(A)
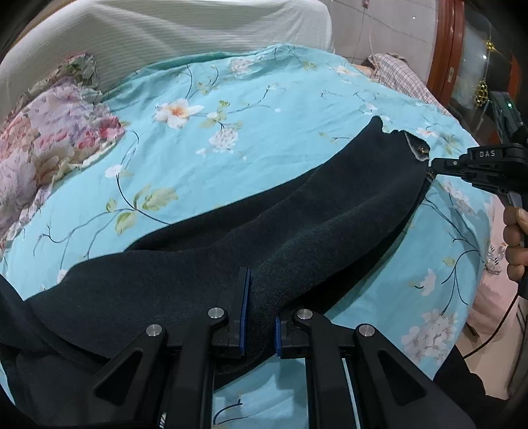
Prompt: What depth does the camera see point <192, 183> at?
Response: It's 0.223m away.

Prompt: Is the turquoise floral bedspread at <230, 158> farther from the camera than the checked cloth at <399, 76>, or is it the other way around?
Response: The checked cloth is deeper.

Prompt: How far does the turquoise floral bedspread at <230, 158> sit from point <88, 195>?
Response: About 0.215m, straight-line.

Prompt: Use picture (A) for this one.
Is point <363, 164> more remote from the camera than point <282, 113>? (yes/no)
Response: no

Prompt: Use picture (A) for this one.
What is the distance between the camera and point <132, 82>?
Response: Looks like 0.313m.

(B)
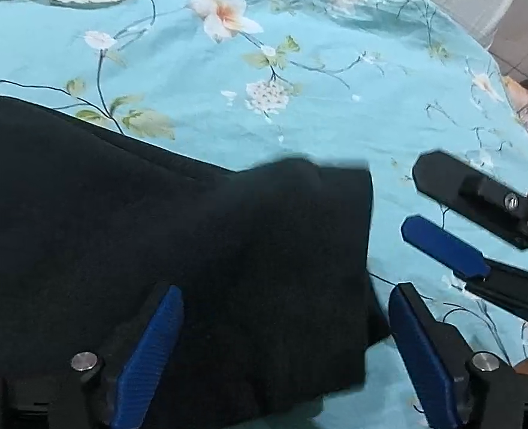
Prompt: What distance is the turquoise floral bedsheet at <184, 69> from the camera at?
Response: 0.327m or so.

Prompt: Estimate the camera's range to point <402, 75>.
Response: I'd estimate 0.474m.

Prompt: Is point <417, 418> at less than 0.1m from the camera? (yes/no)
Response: no

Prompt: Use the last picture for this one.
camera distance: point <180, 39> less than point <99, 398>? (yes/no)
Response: no

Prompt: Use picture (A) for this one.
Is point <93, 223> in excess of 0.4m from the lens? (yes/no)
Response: no

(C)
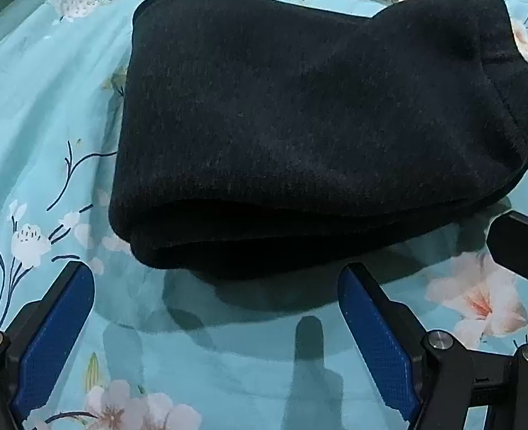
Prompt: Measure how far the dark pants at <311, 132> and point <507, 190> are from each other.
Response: That's roughly 0.149m.

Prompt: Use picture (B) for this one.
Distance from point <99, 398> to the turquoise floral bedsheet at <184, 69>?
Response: I'd say 0.316m.

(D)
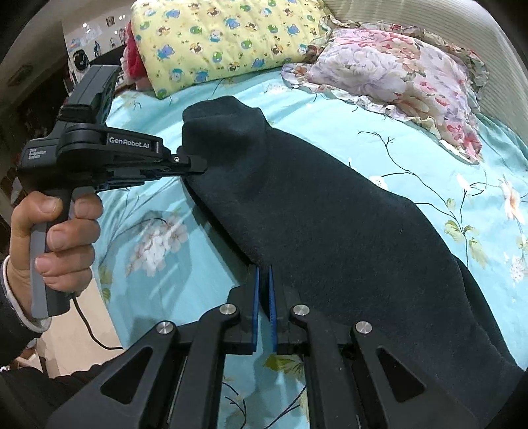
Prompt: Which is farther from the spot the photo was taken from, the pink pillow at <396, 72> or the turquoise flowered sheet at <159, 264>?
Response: My answer is the pink pillow.

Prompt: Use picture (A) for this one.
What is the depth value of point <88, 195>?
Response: That's 0.213m.

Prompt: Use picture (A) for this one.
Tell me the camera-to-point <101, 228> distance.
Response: The camera is 0.186m from point <101, 228>.

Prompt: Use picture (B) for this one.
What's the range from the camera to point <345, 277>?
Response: Around 0.183m.

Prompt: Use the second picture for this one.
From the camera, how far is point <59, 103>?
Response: Roughly 0.245m from the viewpoint.

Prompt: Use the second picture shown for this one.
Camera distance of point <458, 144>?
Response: Close to 0.428m.

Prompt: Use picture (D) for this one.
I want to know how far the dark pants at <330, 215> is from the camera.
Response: About 0.157m.

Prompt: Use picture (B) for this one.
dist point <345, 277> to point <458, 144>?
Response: Somewhere around 0.346m.

